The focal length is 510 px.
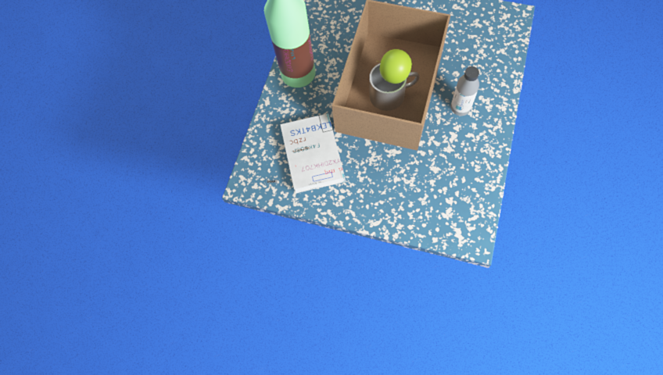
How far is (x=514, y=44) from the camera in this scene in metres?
1.290

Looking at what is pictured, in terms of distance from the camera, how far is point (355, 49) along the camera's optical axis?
120.6 cm

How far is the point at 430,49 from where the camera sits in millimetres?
1296

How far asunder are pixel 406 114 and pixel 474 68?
0.647ft

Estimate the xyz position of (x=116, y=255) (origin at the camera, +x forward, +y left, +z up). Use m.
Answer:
(1.806, 0.756, -0.237)

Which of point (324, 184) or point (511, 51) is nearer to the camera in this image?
point (324, 184)

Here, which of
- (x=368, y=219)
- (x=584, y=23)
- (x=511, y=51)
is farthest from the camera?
(x=584, y=23)

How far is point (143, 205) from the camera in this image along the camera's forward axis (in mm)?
1871

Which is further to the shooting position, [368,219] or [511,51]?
[511,51]

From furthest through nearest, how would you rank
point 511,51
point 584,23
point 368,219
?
point 584,23 → point 511,51 → point 368,219

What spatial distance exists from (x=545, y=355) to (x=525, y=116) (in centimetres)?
84.4

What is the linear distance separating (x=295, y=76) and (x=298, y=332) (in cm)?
85.3

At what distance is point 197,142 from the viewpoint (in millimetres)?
1953

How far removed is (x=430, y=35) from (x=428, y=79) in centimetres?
10.9

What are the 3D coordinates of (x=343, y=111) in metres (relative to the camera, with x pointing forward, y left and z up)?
(1.125, -0.027, 0.167)

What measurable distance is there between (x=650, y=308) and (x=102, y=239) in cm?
184.7

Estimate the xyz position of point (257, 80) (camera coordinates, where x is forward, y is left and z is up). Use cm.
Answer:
(204.2, 29.3, 42.7)

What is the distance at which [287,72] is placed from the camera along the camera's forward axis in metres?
1.228

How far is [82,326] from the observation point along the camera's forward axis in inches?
67.71

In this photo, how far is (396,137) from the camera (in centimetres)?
116.9

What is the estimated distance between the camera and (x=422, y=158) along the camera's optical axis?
118.9 centimetres

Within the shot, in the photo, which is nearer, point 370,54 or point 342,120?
point 342,120

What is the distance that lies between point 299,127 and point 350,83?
0.172m
